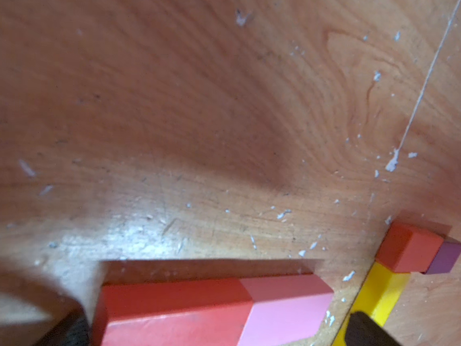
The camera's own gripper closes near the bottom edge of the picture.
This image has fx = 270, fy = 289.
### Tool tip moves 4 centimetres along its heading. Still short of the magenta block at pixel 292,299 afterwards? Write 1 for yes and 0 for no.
0

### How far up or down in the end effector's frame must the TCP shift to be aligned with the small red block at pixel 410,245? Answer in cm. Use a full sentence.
The gripper's vertical error to the small red block at pixel 410,245, expressed in its own frame, is 3.4 centimetres down.

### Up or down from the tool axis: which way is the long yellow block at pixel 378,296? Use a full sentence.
In the end effector's frame, pointing straight at the long yellow block at pixel 378,296 requires the gripper to move down.

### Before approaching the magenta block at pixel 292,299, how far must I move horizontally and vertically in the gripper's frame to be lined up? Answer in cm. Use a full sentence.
The in-plane displacement from the gripper axis to the magenta block at pixel 292,299 amounts to 3.8 centimetres right and 2.0 centimetres down.

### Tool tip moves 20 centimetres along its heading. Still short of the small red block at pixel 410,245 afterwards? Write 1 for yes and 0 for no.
0

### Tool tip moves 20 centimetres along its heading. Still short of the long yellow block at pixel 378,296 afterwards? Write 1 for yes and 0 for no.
0

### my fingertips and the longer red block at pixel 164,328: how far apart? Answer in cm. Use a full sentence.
The gap from the gripper tips to the longer red block at pixel 164,328 is around 1.7 centimetres.

